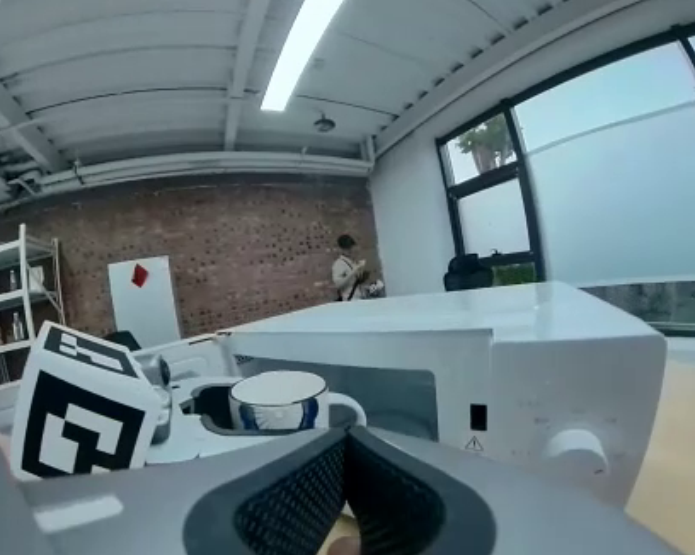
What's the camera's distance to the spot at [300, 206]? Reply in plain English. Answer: Looks like 3.04 meters.
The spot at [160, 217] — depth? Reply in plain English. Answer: Around 2.40 meters.
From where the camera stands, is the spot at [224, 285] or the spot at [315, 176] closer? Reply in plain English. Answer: It looks like the spot at [224, 285] is nearer.
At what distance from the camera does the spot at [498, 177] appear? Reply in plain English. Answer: Its depth is about 2.09 meters.
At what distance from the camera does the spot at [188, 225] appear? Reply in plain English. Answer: 2.52 meters, roughly.
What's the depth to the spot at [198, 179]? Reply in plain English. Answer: Somewhere near 2.58 meters.
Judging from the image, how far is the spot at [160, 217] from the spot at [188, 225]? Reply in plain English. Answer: approx 0.31 meters
